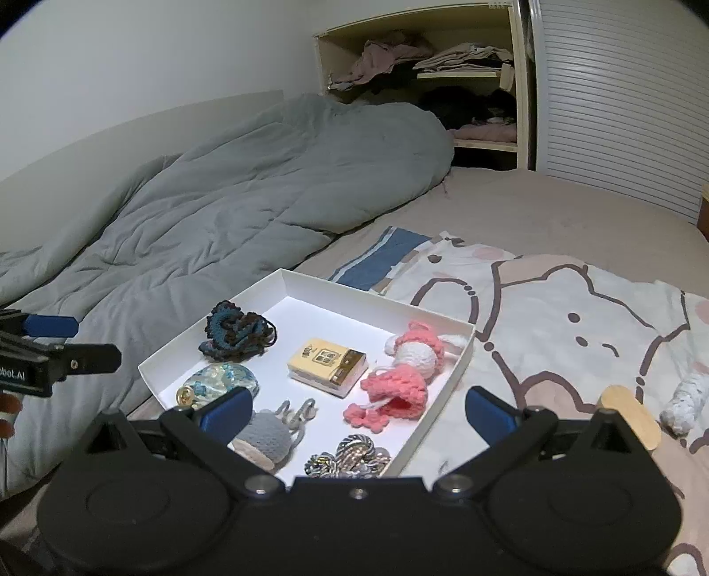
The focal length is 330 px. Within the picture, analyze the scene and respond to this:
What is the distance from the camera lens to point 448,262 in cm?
52.2

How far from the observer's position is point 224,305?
41.4 centimetres

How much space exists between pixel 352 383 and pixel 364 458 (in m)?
0.113

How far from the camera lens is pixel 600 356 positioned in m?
0.318

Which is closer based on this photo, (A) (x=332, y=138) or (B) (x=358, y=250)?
(B) (x=358, y=250)

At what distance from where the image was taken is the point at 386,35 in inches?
40.74

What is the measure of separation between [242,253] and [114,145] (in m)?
0.587

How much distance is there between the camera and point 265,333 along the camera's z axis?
0.408 meters

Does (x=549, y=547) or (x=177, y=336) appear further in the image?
(x=177, y=336)

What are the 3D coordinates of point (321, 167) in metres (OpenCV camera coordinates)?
(-0.102, -0.346, 0.759)

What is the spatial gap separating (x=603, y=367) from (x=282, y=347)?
398 mm

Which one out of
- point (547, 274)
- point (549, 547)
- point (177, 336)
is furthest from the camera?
point (547, 274)

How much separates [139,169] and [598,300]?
974 mm

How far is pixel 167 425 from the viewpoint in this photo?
0.235ft

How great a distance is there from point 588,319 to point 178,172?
85.7cm

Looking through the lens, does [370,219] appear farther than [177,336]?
Yes

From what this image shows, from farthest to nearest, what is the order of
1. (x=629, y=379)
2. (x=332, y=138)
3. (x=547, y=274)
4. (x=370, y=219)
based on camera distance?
(x=332, y=138) → (x=370, y=219) → (x=547, y=274) → (x=629, y=379)

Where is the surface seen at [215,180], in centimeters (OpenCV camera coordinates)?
(-34.1, -29.6, 67.5)

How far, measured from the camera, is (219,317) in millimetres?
384

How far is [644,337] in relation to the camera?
1.041ft

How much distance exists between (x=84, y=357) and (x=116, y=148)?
2.718 ft

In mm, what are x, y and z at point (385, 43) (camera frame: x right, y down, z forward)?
(93, -1067, 1012)

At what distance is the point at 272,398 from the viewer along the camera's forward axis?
0.343 meters
